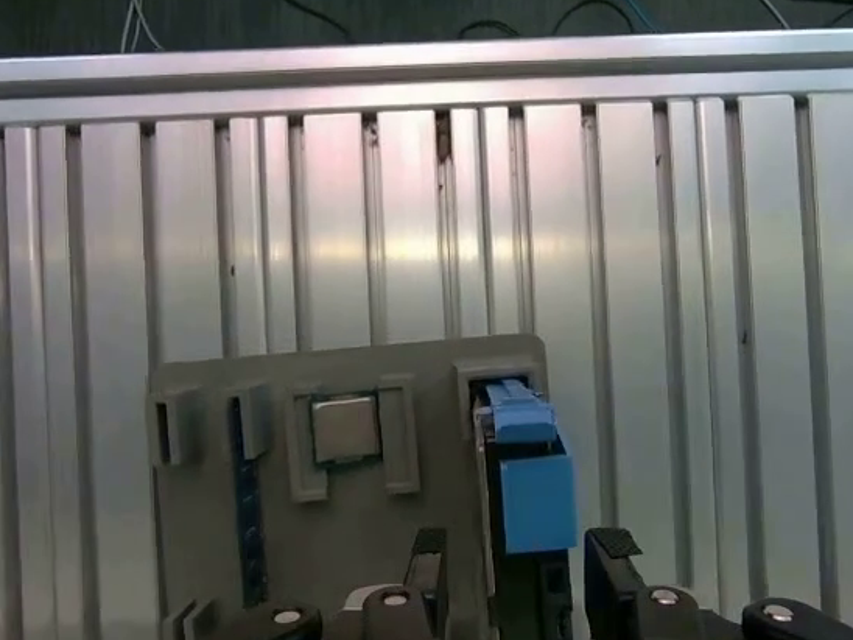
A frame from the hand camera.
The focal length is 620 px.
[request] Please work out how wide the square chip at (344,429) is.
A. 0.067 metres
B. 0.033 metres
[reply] B
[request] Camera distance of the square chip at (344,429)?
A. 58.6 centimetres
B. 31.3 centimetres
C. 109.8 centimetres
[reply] B
